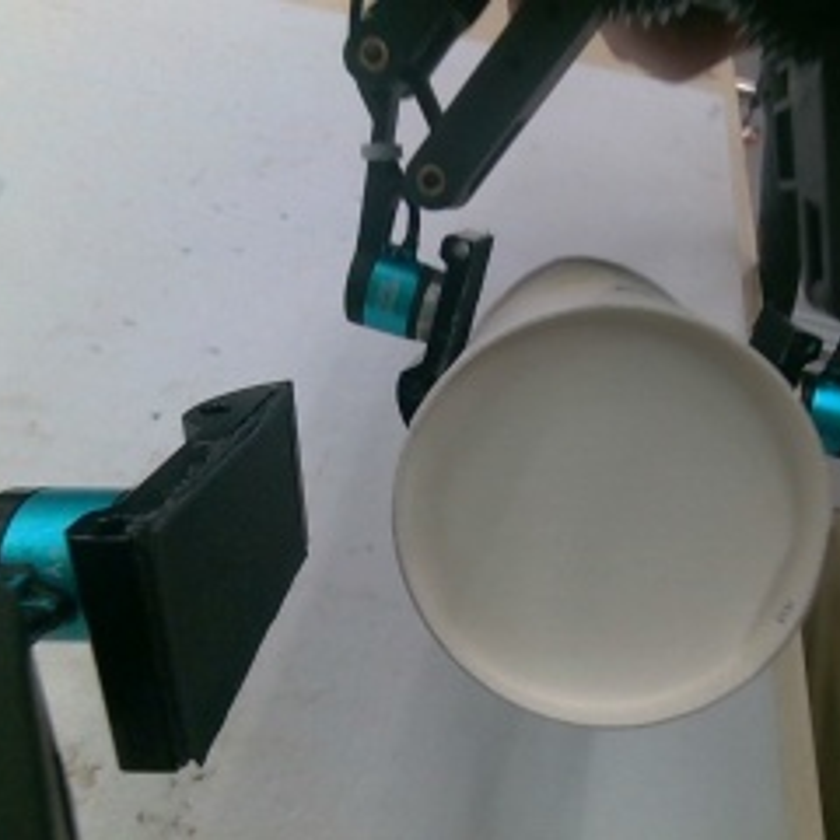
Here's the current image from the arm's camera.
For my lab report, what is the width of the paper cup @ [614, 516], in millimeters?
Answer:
Roughly 55 mm.
